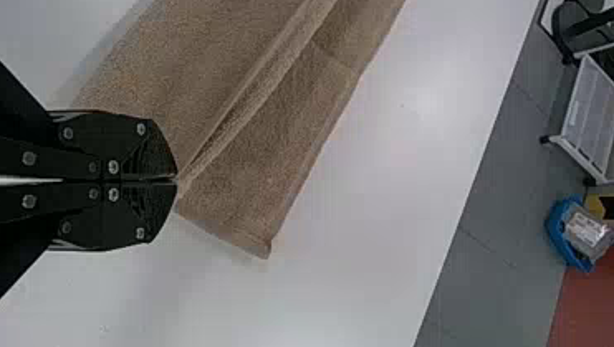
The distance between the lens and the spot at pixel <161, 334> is 255 millimeters.
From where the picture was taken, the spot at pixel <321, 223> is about 320 millimeters away.
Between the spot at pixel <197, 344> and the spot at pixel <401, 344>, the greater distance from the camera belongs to the spot at pixel <401, 344>.
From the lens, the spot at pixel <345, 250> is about 327 millimeters away.
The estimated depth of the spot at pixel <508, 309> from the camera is 1582 millimeters.
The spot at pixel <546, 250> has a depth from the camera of 1732 millimeters.
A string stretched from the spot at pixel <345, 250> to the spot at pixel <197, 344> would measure 145 millimeters.
